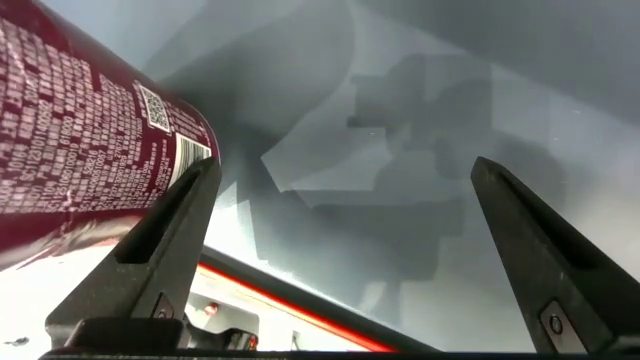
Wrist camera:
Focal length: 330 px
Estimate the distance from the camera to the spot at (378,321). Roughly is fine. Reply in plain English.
The picture puts the spot at (378,321) at a depth of 0.15 meters.
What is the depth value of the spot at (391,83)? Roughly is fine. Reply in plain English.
The camera sees the spot at (391,83) at a depth of 0.16 meters.
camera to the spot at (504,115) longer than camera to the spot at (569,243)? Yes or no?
yes
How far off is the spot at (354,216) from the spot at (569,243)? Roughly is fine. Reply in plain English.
The distance separating the spot at (569,243) and the spot at (354,216) is roughly 0.09 meters.
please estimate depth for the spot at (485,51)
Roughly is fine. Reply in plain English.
In this image, the depth of the spot at (485,51) is roughly 0.17 meters.
